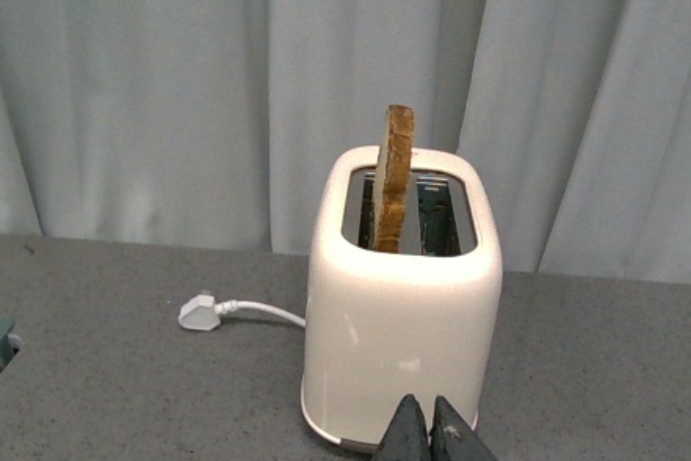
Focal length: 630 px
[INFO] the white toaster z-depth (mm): 399
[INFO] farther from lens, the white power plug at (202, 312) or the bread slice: white power plug
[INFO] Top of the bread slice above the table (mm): 235
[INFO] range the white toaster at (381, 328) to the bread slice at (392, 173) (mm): 97
